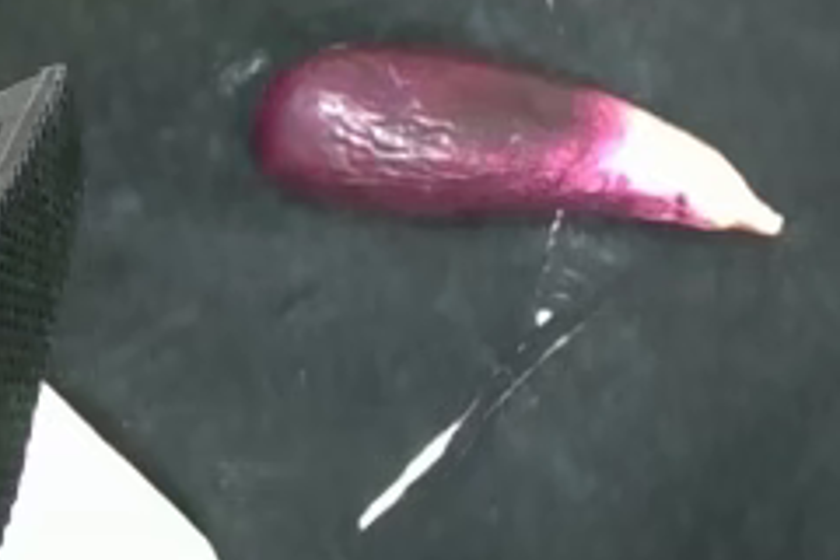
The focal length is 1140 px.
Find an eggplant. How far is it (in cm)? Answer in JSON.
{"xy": [502, 141], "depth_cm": 30.6}
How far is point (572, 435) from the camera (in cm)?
32.7
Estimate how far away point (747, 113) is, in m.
0.383
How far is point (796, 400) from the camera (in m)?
0.358
